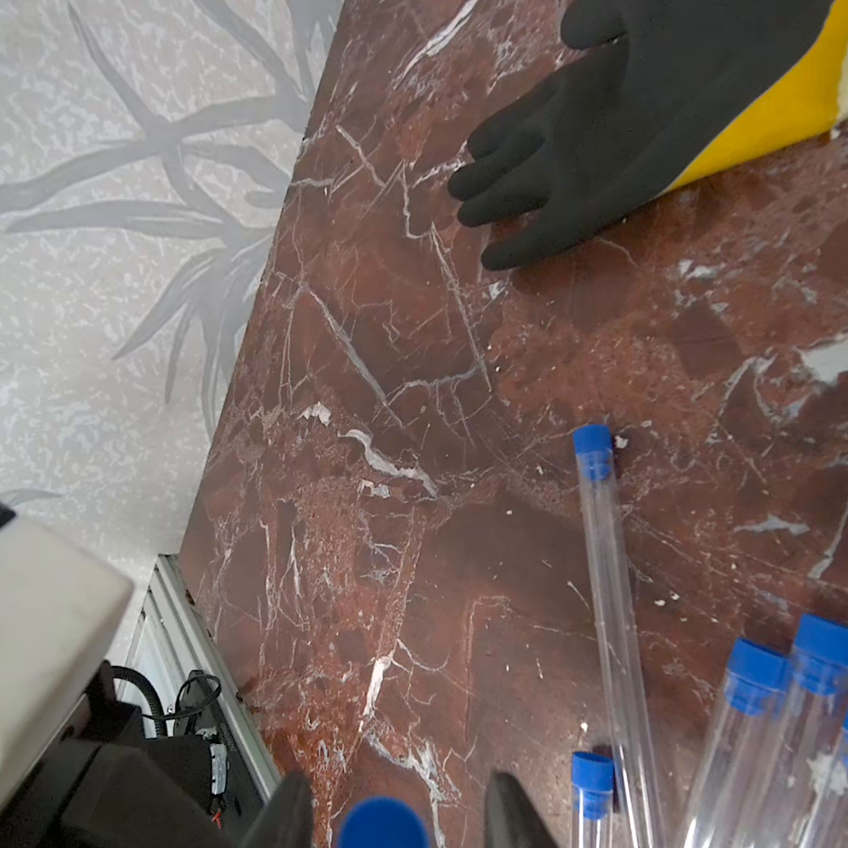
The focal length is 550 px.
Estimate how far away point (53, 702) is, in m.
0.07
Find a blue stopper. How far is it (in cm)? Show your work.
Location: (826, 652)
Edges: (810, 691), (834, 625)
Size in the image = sqrt((834 - 810)^2 + (691 - 625)^2) = 70 px
Real size ≈ 2.0 cm
Depth = focal length * real size / size in the image = 550 * 2.0 / 70 = 15.7 cm
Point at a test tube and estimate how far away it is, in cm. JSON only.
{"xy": [593, 439], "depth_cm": 23.7}
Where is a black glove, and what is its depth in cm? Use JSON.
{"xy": [576, 154], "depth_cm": 25.5}
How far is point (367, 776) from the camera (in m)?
0.33
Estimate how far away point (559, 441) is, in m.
0.26
